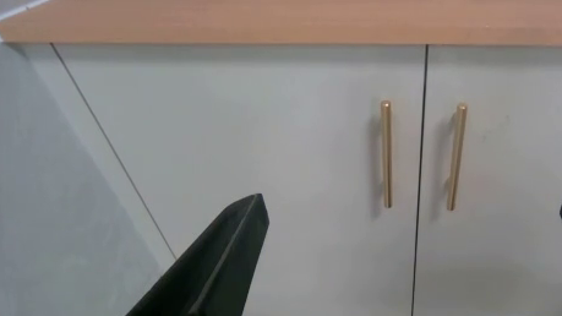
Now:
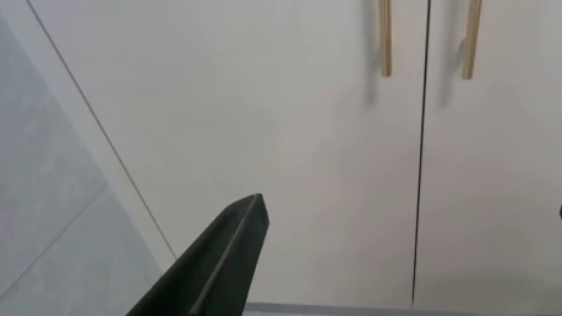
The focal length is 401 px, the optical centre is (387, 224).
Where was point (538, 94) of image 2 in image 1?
[508, 212]
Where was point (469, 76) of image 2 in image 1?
[452, 208]
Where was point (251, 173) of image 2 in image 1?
[276, 260]
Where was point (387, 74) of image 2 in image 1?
[388, 205]
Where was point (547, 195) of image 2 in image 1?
[520, 277]
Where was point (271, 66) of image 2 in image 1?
[296, 192]
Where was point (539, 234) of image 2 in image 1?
[515, 303]
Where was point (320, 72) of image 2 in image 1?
[335, 197]
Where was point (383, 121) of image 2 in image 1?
[385, 228]
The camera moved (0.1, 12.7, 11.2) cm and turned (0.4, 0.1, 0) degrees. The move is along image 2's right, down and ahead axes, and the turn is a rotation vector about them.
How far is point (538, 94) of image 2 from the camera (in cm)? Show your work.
Match in image 1: (508, 212)
Lens distortion: small
With the camera's turn undone = (508, 212) rotated by (-0.4, -0.1, 0) degrees = (507, 215)
Shift in y = 215 - 94 = 121 px
Pixels from centre = 215 - 224 = -9 px
Depth = (focal length * move down - pixels from centre * move ahead) / shift = (401 * 12.7 - (-9) * 11.2) / 121 = (5092.7 - (-100.8)) / 121 = 5193.5 / 121 = 42.9 cm
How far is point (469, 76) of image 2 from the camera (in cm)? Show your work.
Match in image 1: (452, 208)
Lens distortion: small
With the camera's turn undone = (452, 208) rotated by (-0.4, -0.1, 0) degrees = (451, 211)
Shift in y = 211 - 76 = 135 px
Pixels from centre = 211 - 224 = -13 px
Depth = (focal length * move down - pixels from centre * move ahead) / shift = (401 * 12.7 - (-13) * 11.2) / 135 = (5092.7 - (-145.6)) / 135 = 5238.3 / 135 = 38.8 cm
